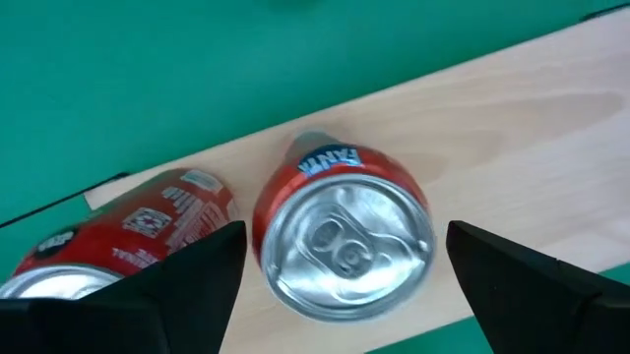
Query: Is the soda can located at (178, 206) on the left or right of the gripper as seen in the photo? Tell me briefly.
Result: In this image, the soda can located at (178, 206) sits on the gripper's left.
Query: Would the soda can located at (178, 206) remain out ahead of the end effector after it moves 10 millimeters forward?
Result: Yes
